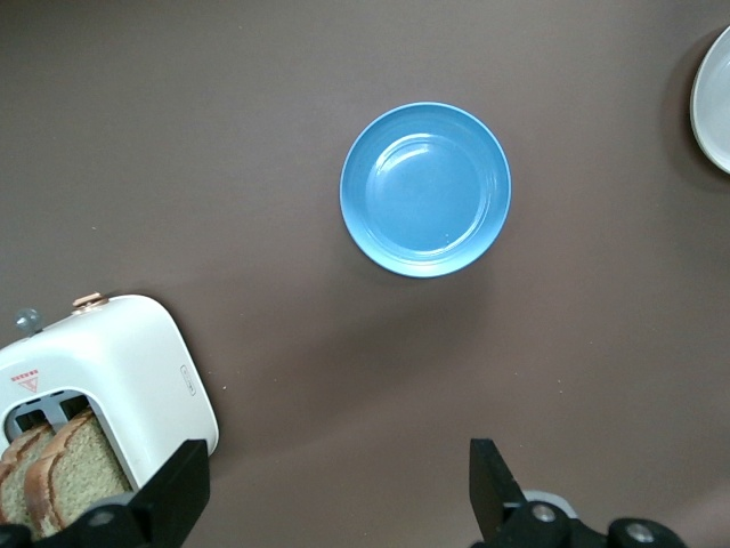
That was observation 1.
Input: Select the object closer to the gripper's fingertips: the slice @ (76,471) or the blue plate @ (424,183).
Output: The slice.
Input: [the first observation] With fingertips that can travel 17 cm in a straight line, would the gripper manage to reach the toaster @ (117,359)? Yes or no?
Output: No.
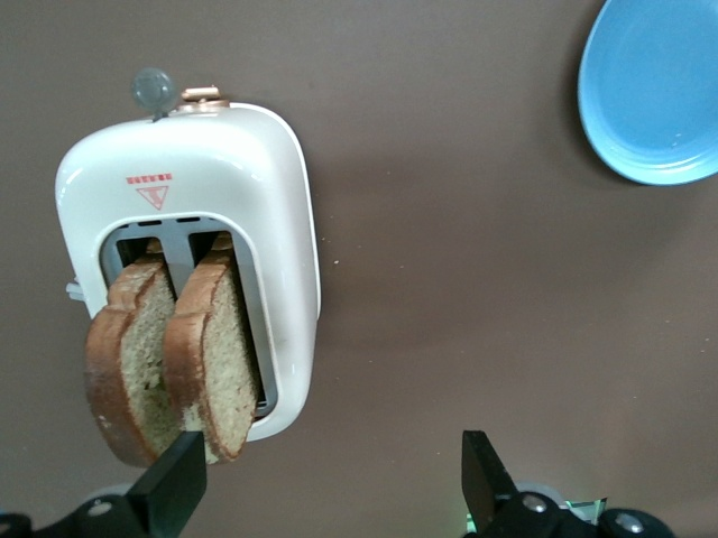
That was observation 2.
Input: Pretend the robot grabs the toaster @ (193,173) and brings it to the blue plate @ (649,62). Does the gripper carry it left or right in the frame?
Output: Right.
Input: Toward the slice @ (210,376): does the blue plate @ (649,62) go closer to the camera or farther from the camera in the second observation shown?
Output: Closer.
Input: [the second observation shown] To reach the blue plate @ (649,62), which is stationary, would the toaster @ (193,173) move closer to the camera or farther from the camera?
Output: Farther.
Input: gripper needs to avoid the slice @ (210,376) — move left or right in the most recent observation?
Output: Right.
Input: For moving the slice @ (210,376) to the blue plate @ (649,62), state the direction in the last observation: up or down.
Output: Up.
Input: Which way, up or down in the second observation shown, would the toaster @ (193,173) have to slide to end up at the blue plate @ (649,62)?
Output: Up.
